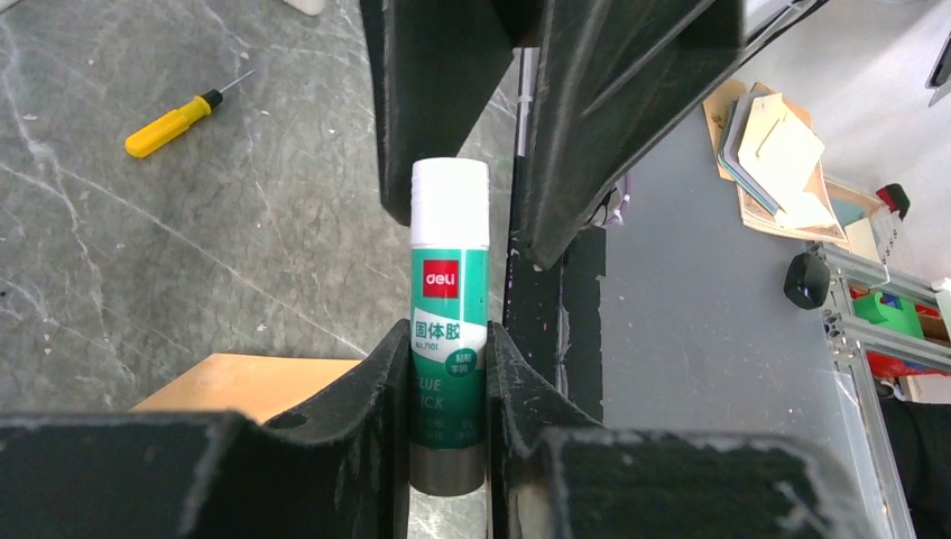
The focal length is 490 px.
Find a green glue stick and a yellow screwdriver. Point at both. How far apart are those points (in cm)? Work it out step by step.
Green glue stick: at (449, 314), depth ≈ 11.3 cm
Yellow screwdriver: at (179, 112), depth ≈ 44.4 cm
Difference in the image plane ≈ 30.9 cm
Depth difference = 44.4 − 11.3 = 33.1 cm
Distance = √(difference in the image plane² + depth difference²) = √(30.9² + 33.1²) = 45.3 cm
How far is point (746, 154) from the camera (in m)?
0.76
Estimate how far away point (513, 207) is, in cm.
56.8
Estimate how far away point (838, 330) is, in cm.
69.6
